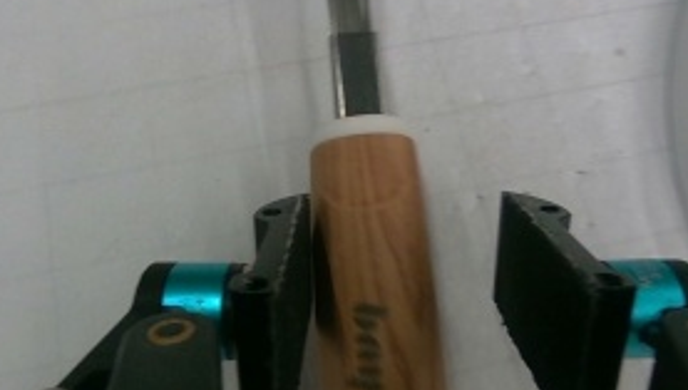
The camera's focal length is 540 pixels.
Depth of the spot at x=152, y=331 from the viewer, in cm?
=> 6.4cm
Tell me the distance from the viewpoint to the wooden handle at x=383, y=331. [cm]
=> 8.0cm
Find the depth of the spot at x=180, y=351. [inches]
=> 2.4in
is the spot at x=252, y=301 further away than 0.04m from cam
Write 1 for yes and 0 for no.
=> 1
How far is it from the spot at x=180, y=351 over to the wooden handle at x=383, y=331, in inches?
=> 1.2in
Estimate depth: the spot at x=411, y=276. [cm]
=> 8.3cm
